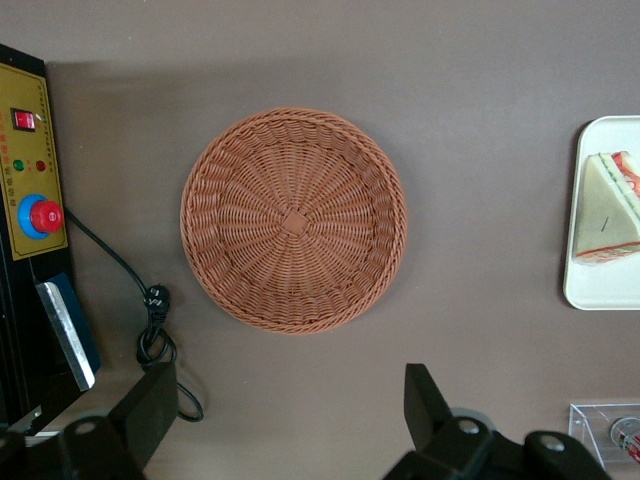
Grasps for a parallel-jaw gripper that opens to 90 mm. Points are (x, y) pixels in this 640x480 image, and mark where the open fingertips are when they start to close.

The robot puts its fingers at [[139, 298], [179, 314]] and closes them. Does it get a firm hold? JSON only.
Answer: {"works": true}

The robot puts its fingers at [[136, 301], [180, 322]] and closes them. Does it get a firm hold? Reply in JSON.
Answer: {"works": true}

